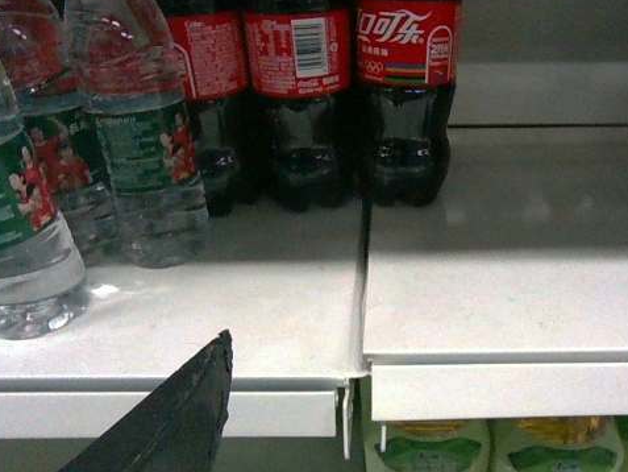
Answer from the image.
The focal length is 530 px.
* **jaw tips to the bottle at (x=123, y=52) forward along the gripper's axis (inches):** 9.6
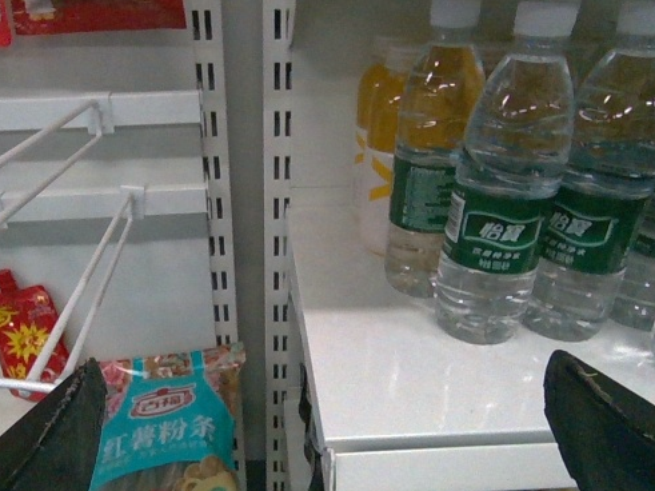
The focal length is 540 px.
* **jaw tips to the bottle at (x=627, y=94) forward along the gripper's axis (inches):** 9.9
